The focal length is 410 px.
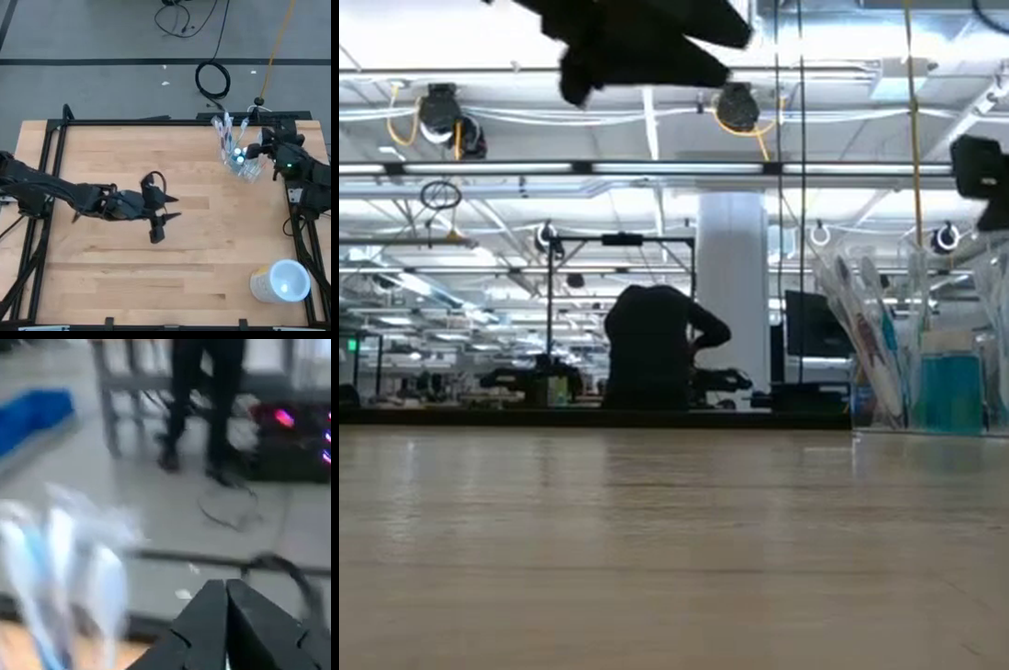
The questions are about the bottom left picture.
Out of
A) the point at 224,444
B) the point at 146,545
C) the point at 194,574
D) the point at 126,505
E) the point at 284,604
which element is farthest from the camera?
the point at 224,444

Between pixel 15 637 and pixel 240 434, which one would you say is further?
pixel 240 434

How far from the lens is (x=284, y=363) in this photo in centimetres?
242.2

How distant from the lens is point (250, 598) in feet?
0.292

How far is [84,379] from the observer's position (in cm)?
460.3

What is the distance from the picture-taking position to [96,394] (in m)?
4.161

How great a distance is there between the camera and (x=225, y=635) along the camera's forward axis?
71 mm

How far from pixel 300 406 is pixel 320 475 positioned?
1.360 ft

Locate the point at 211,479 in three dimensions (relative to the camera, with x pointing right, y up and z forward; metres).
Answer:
(0.283, 0.149, 2.459)

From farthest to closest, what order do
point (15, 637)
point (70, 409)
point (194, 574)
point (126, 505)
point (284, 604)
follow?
point (70, 409)
point (126, 505)
point (194, 574)
point (284, 604)
point (15, 637)

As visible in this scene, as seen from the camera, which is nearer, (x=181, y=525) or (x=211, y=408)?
(x=181, y=525)

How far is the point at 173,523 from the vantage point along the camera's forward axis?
81.86 inches

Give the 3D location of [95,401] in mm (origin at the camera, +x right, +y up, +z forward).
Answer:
(-663, 974, 3953)

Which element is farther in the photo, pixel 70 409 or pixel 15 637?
pixel 70 409

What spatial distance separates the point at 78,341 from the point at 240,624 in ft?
20.356

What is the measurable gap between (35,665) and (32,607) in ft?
0.602

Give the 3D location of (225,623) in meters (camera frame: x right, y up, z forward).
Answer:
(0.012, -0.023, 0.076)

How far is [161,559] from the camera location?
1828mm

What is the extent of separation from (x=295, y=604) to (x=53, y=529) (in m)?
1.383

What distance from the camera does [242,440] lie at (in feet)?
8.527

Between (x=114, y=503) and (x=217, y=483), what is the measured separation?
24.61 inches

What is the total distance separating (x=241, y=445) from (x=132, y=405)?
3.232 feet

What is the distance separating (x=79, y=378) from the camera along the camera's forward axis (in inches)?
183.62
